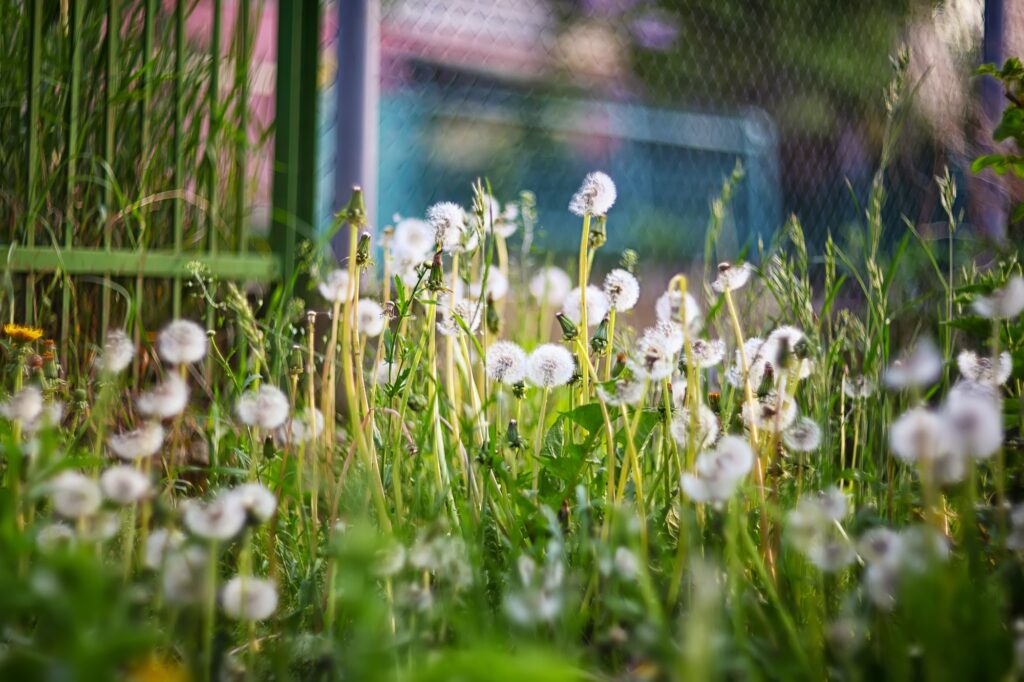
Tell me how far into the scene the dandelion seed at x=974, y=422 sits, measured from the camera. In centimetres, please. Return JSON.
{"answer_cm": 85.5}
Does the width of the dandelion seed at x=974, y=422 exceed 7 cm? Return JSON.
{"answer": false}
